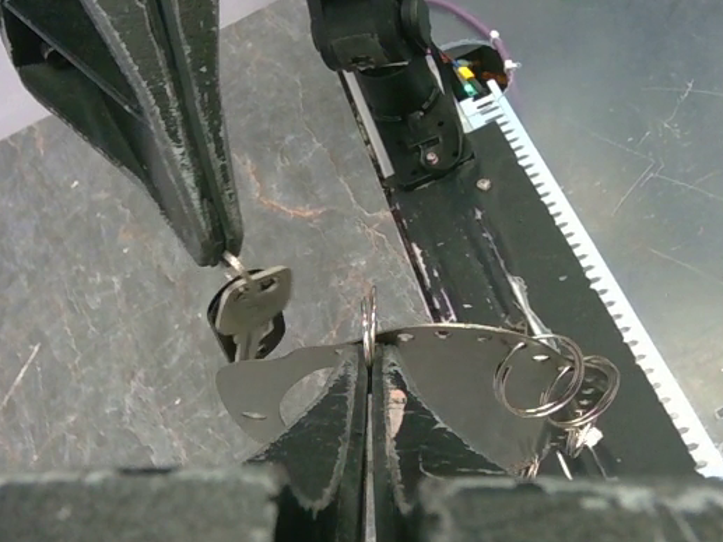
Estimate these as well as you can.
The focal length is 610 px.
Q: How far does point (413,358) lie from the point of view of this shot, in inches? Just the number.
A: 5.4
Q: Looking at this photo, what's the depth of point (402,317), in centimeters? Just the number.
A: 47.6
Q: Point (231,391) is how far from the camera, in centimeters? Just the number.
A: 17.4
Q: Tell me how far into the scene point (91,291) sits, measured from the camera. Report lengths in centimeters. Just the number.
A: 60.5
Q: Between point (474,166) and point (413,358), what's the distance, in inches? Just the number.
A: 16.0
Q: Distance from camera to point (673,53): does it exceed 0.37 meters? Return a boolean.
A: True
